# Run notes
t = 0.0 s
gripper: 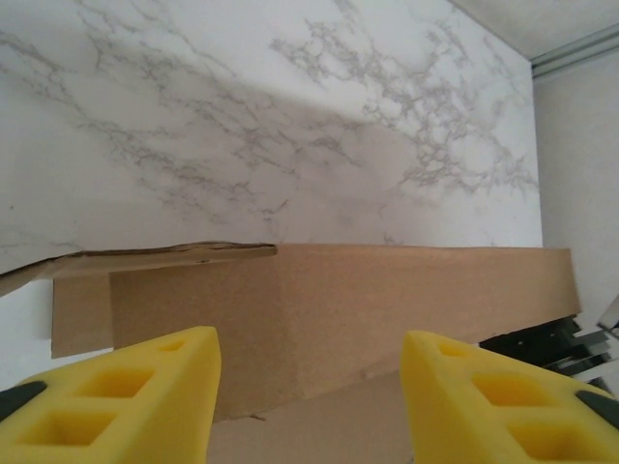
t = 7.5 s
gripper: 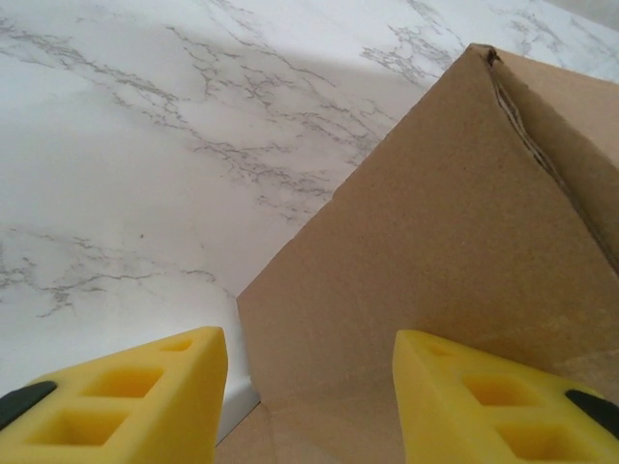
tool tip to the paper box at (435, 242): 4 centimeters.
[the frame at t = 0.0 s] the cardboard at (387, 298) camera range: 15 centimeters.
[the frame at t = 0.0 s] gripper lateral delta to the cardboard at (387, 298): 3 centimeters right.
